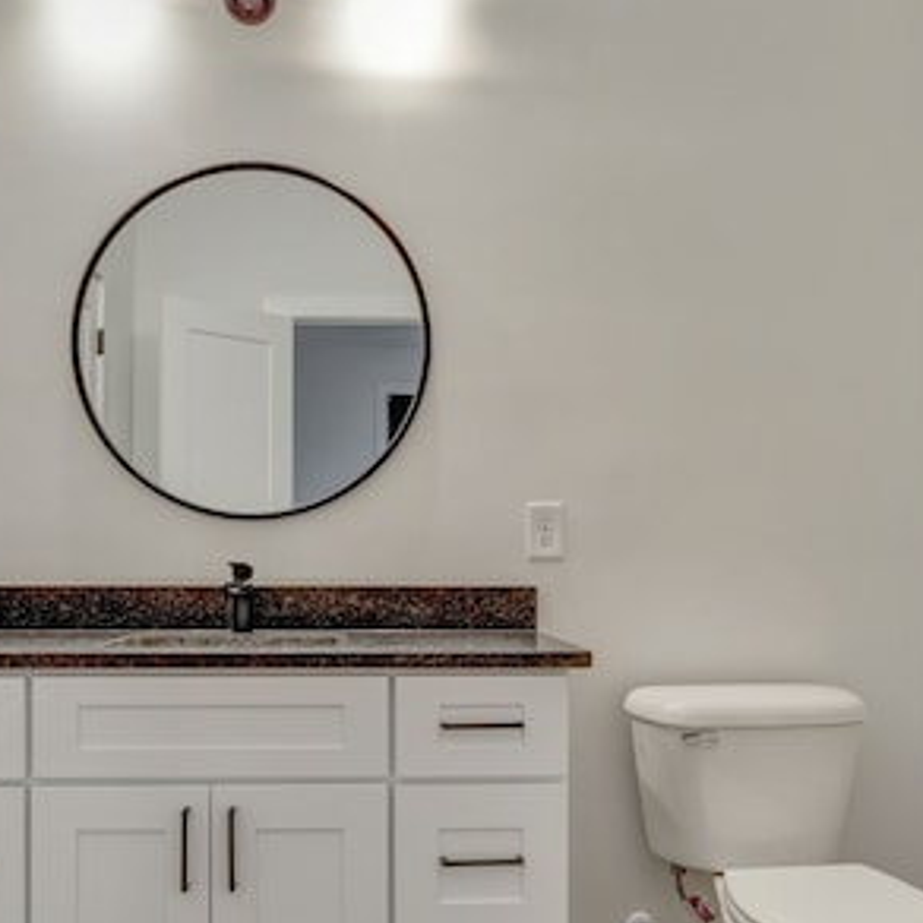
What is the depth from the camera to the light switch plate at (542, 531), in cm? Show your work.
Opposite edges: (544, 501), (544, 561)
True size across the line of sight ~ 13.1 cm
Apparent size = 561 - 501 = 60 px
Focal length ~ 1020 px
Distance from the camera = focal length * true size / apparent size = 1020 * 13.1 / 60 = 222.7 cm
